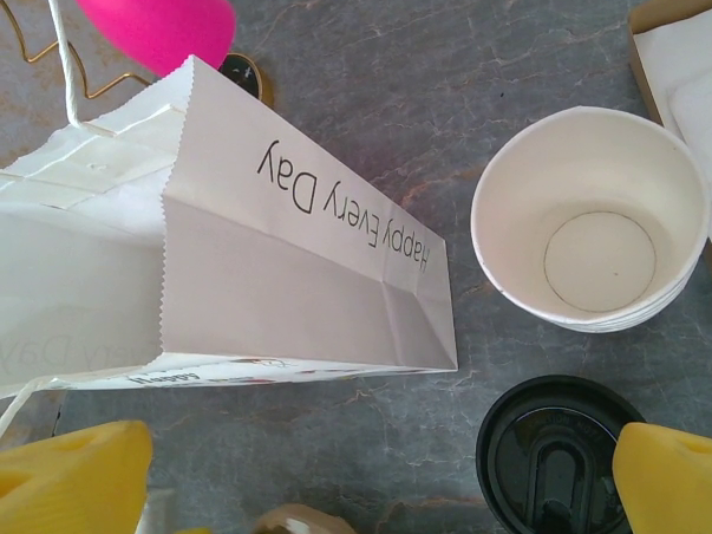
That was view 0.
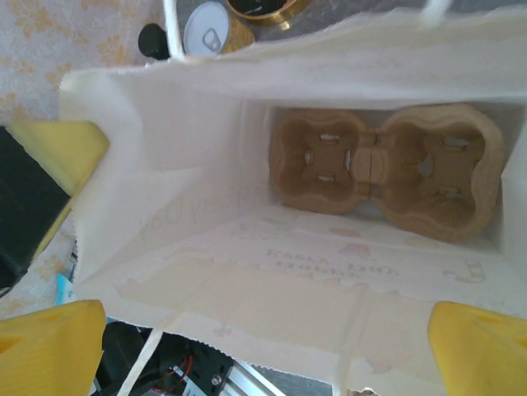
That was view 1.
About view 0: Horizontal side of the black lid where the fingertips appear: left
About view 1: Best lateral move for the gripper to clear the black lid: right.
